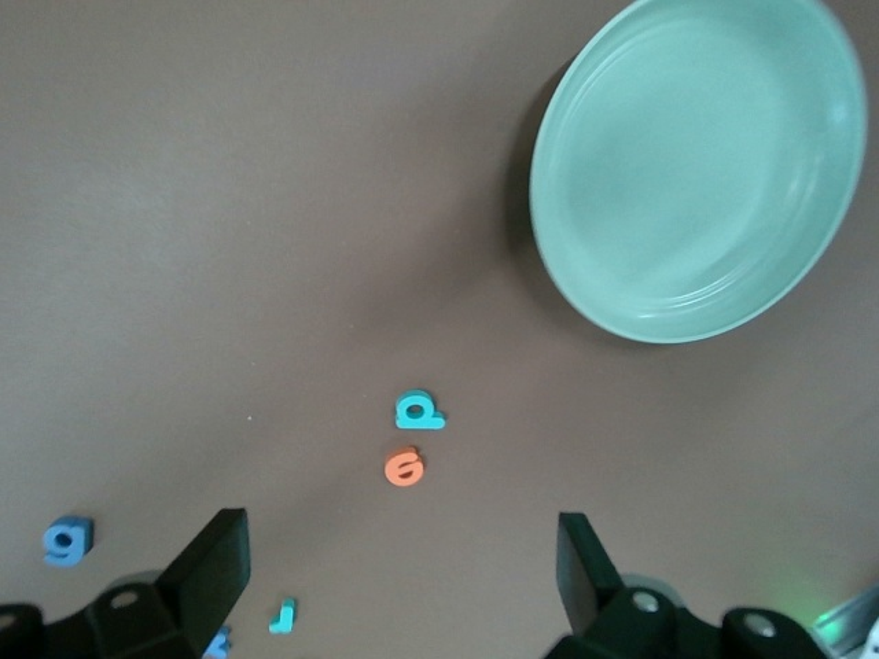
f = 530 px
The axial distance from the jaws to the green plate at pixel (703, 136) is 0.164 m.
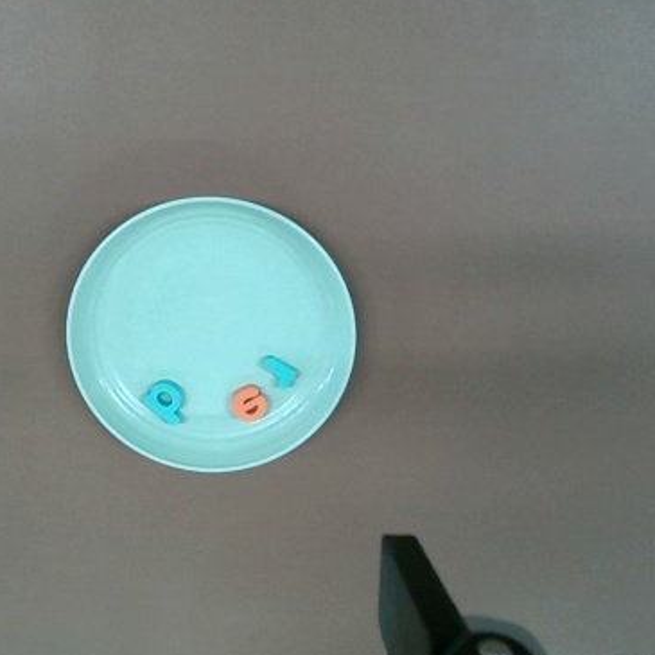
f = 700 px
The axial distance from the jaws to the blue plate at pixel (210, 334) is 0.333 m.
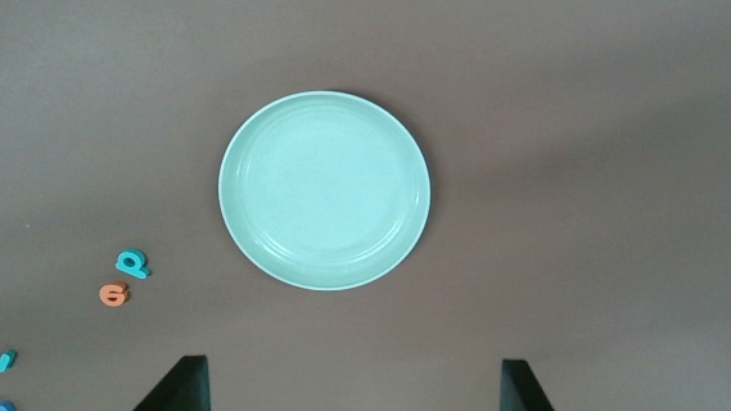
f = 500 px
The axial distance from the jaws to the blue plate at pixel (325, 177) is 0.326 m.
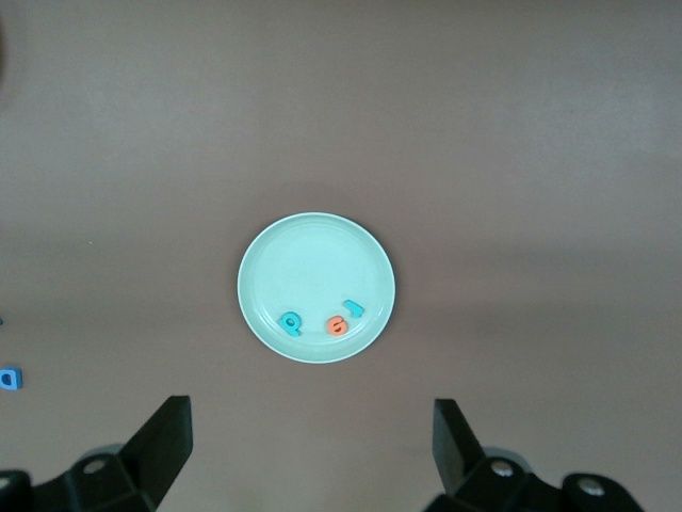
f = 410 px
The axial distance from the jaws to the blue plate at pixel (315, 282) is 0.374 m.
